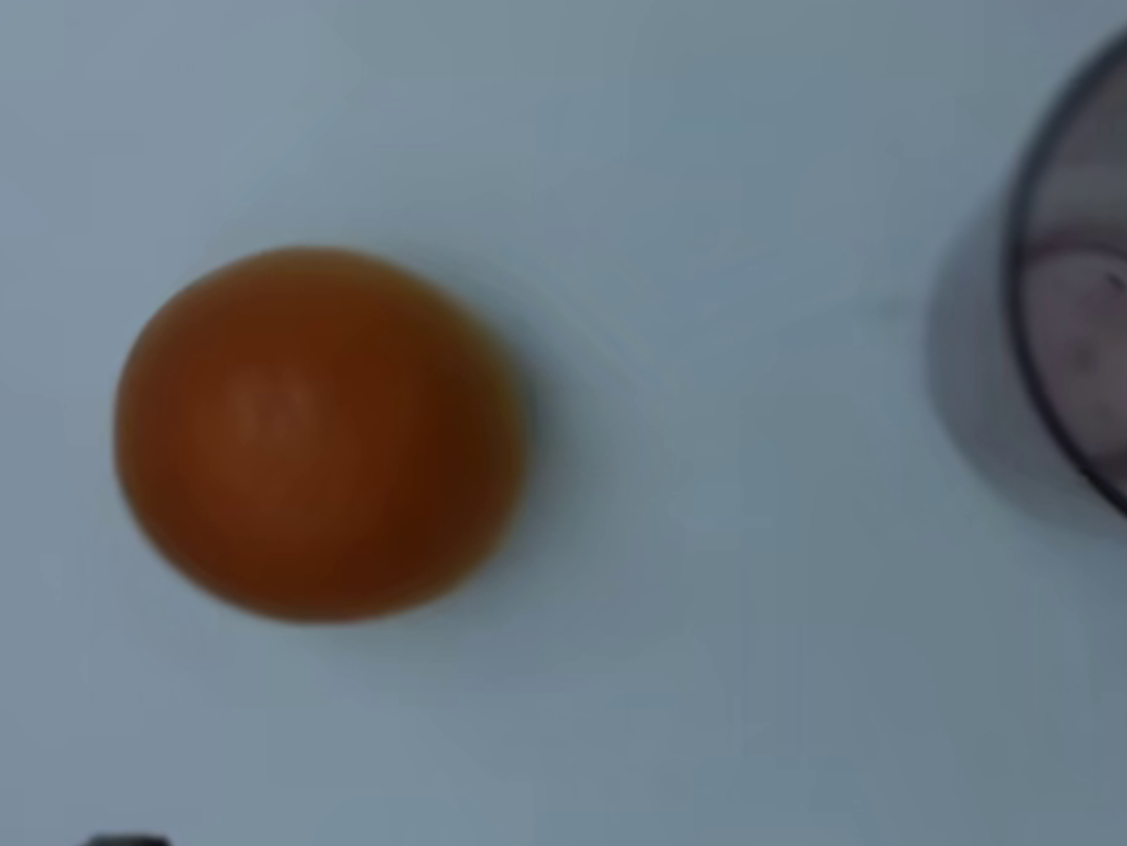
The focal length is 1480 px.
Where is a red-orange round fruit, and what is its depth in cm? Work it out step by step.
Pixel: (318, 419)
Edge pixels: (116, 434), (522, 434)
Size in pixels = 522 - 116 = 406 px
Actual size ~ 6.5 cm
Depth = focal length * actual size / size in pixels = 1480 * 6.5 / 406 = 23.7 cm
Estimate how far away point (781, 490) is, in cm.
29.2
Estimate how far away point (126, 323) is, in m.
0.281
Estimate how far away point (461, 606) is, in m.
0.288
